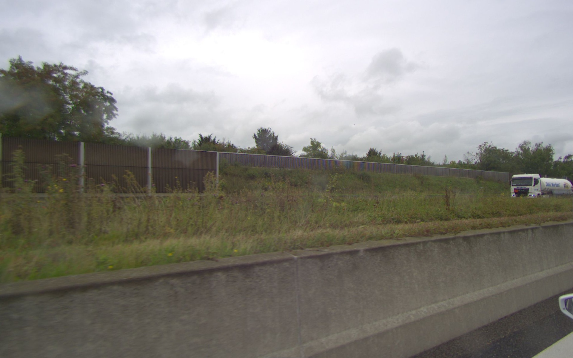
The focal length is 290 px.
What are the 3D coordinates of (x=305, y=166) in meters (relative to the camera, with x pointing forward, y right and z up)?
(38.10, 2.22, 1.81)

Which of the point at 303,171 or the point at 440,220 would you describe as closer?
the point at 440,220

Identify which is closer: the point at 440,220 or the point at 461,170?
the point at 440,220

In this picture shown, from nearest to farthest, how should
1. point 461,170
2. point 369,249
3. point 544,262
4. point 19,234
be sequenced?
point 369,249
point 19,234
point 544,262
point 461,170

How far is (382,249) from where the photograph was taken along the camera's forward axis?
8.75ft

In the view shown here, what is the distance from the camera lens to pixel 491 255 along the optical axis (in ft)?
11.5

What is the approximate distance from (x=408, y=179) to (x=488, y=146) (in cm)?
4512

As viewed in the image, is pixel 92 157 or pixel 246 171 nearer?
pixel 92 157

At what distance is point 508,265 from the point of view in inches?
147

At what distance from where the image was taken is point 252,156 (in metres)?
34.8

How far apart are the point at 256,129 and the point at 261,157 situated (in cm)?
588

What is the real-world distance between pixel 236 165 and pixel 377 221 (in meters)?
28.8

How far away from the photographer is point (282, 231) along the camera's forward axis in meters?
3.84

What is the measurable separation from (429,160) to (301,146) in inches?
983

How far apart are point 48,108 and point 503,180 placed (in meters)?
74.0

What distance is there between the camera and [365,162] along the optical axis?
141 feet

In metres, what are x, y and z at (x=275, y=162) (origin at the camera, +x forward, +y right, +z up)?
(36.21, -1.64, 2.20)

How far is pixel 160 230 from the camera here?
9.57 feet

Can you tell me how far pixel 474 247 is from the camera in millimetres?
3414

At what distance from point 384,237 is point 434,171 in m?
53.5

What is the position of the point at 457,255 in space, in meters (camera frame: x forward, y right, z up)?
(3.17, 1.82, -0.77)

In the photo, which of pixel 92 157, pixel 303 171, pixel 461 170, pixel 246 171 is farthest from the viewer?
pixel 461 170

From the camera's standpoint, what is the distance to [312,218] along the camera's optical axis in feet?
14.3
